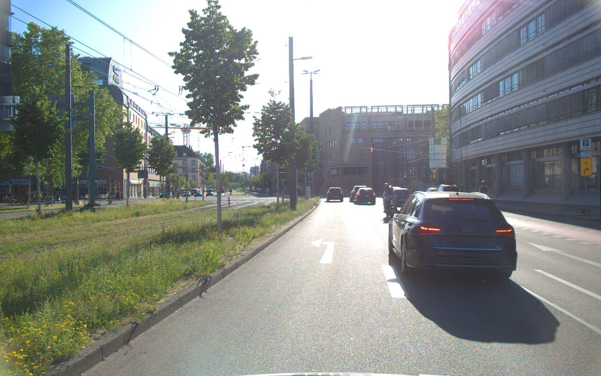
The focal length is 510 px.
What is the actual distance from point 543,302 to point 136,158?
1330 inches

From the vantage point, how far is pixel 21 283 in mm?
7275

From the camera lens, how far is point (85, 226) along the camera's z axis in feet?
75.8

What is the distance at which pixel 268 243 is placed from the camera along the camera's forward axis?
508 inches

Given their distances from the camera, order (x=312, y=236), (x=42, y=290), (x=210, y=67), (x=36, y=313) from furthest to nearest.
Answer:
(x=312, y=236)
(x=210, y=67)
(x=42, y=290)
(x=36, y=313)

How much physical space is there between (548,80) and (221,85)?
31546mm

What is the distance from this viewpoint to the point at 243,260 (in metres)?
9.91

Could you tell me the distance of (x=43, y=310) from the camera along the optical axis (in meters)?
5.71

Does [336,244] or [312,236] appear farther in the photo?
[312,236]

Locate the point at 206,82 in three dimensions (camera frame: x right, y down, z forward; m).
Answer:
(-2.52, -2.48, 12.87)

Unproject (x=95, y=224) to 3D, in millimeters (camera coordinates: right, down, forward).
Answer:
(-10322, 1854, 24867)

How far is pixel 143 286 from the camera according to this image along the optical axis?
659 centimetres

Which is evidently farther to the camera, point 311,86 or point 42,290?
point 311,86

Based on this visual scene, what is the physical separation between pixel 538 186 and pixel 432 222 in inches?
1482

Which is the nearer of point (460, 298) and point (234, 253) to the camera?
point (460, 298)

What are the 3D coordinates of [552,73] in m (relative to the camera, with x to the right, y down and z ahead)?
(17.87, -7.69, 36.57)

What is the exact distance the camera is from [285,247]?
13.0 metres

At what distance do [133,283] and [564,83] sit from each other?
116 ft

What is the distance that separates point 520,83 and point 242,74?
3403 cm

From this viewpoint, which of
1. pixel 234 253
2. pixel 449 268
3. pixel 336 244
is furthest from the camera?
pixel 336 244

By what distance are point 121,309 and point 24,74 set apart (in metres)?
62.4

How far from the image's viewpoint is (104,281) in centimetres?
702

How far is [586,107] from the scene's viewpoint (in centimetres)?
3269
